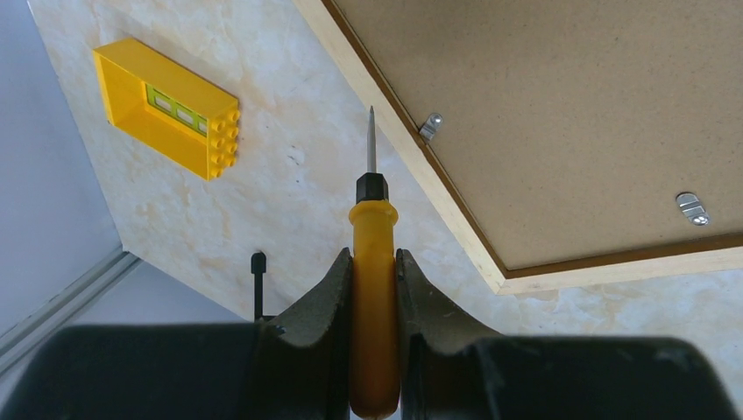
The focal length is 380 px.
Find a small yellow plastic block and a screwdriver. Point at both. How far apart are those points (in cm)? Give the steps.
Small yellow plastic block: pixel (194, 105), depth ≈ 25.6 cm
Screwdriver: pixel (372, 216), depth ≈ 14.0 cm
Difference across the image ≈ 14.3 cm
Depth difference = 25.6 − 14.0 = 11.6 cm
Distance = √(difference across the image² + depth difference²) = √(14.3² + 11.6²) = 18.4 cm
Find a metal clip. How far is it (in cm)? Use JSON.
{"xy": [689, 205], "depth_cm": 18.4}
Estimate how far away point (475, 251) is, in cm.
25.1
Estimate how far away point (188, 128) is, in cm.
31.4
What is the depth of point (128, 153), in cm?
38.3
